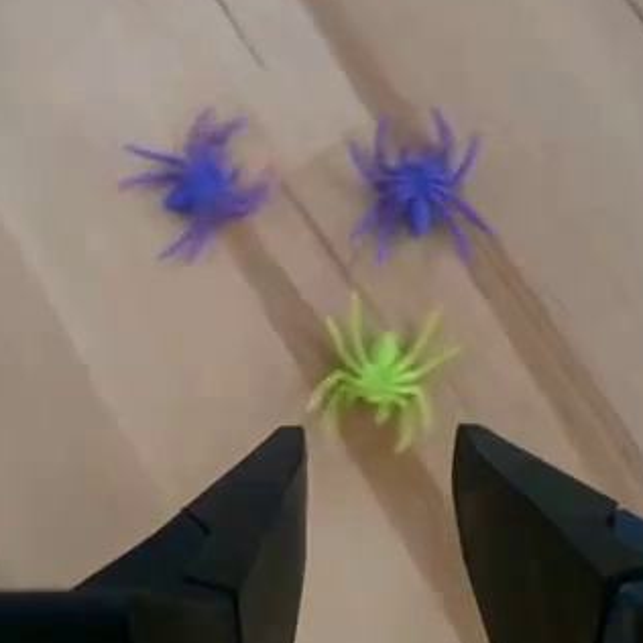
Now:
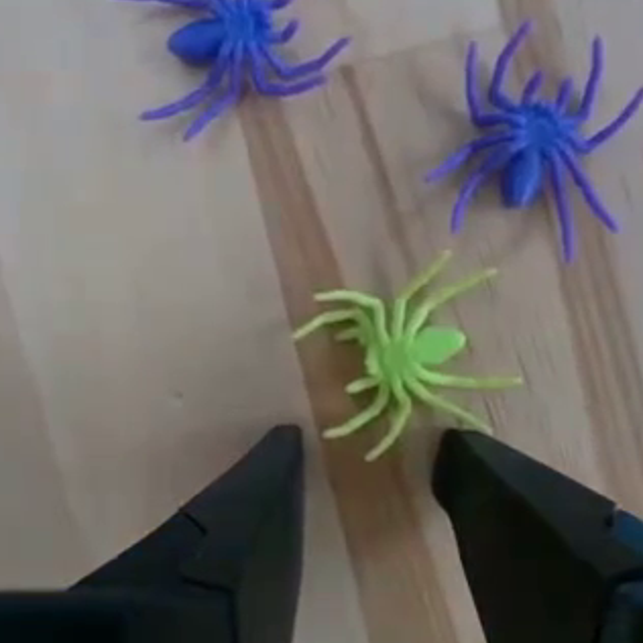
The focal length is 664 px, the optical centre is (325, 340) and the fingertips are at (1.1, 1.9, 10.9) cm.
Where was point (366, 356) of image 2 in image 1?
[358, 376]
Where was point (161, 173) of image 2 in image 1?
[180, 290]
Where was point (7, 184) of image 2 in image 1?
[91, 323]
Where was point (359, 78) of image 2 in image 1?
[290, 185]
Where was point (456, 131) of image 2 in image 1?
[365, 198]
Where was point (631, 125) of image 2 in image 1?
[480, 156]
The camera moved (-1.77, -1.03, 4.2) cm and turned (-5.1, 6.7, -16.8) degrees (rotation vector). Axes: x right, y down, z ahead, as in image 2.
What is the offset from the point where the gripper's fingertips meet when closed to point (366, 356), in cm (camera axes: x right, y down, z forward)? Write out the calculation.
In image 1: (358, 376)
Lens distortion: small
Corrected for the turn = (358, 376) rotated by (5.1, -6.7, 16.8) degrees = (278, 314)
Disparity in x = 278 - 366 = -88 px
Pixels from centre = 278 - 325 = -47 px
Depth = (focal length * move right - pixels from centre * move ahead) / disparity = (664 * (-1.77) - (-47) * 4.2) / (-88) = (-1175.28 - (-197.4)) / (-88) = -977.88 / (-88) = 11.1 cm
Right of the camera = (x - centre x) * depth / focal length = (366 - 325) * 11.1 / 664 = 0.7 cm
Down from the camera = (y - centre y) * depth / focal length = (356 - 340) * 11.1 / 664 = 0.3 cm
Offset = (right, down, depth) - fingertips = (0.7, 0.3, 11.1) - (1.1, 1.9, 10.9) = (-0.4, -1.6, 0.2) cm
Between the fingers? maybe
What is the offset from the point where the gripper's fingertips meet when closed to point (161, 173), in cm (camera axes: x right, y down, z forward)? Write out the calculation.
In image 1: (180, 290)
Lens distortion: small
Corrected for the turn = (180, 290) rotated by (5.1, -6.7, 16.8) degrees = (125, 175)
Disparity in x = 125 - 161 = -36 px
Pixels from centre = 125 - 325 = -200 px
Depth = (focal length * move right - pixels from centre * move ahead) / disparity = (664 * (-1.77) - (-200) * 4.2) / (-36) = (-1175.28 - (-840)) / (-36) = -335.28 / (-36) = 9.3 cm
Right of the camera = (x - centre x) * depth / focal length = (161 - 325) * 9.3 / 664 = -2.3 cm
Down from the camera = (y - centre y) * depth / focal length = (173 - 340) * 9.3 / 664 = -2.3 cm
Offset = (right, down, depth) - fingertips = (-2.3, -2.3, 9.3) - (1.1, 1.9, 10.9) = (-3.4, -4.2, -1.6) cm
Between the fingers? no
